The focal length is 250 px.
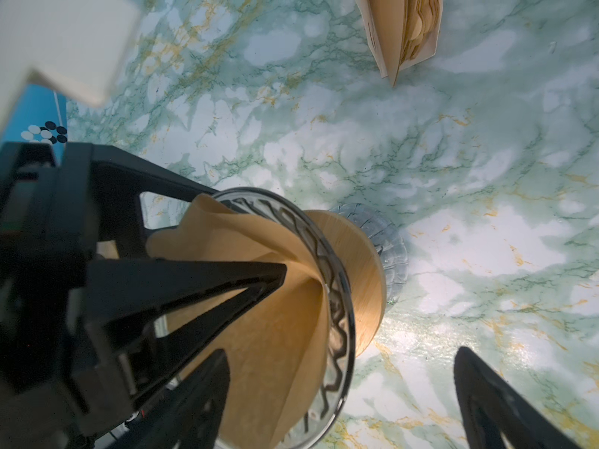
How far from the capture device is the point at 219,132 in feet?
1.212

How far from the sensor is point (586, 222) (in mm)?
156

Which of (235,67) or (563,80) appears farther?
(235,67)

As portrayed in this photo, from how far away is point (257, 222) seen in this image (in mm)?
115

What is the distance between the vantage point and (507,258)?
0.612ft

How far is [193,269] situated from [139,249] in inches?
2.91

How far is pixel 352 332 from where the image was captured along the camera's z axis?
9.2 centimetres

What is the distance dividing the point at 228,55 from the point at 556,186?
396 mm

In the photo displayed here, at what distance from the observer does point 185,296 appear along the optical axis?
0.101 m

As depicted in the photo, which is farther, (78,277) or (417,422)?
(417,422)

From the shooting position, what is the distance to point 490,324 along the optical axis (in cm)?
19.6

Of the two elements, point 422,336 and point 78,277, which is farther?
point 422,336

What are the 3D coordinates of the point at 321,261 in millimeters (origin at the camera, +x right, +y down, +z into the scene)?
(9, 14, 98)

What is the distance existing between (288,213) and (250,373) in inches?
3.30

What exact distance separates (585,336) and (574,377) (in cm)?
3.3

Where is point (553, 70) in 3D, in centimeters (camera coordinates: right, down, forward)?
(19.7, -11.4, 16.2)

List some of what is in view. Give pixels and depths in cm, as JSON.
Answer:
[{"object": "coffee filter", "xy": [271, 350], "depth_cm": 14.3}, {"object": "dripper", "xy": [343, 323], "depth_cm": 9.3}]

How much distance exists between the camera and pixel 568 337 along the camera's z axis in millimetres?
166
